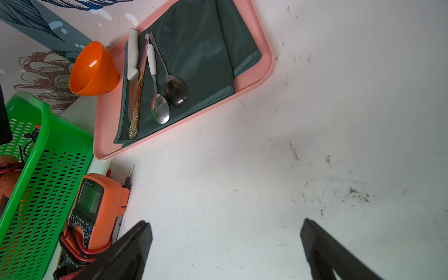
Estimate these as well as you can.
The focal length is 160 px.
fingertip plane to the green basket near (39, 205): 13.7 cm
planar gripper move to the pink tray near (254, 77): 4.0 cm to the right / 6.1 cm up
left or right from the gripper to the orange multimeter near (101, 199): Left
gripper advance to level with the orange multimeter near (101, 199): 10.8 cm
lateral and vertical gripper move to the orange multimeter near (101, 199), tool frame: 18.7 cm to the left / 9.5 cm down
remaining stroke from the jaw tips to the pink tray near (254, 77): 17.1 cm
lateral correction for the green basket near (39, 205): 33.5 cm to the left
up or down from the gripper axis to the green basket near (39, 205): Down
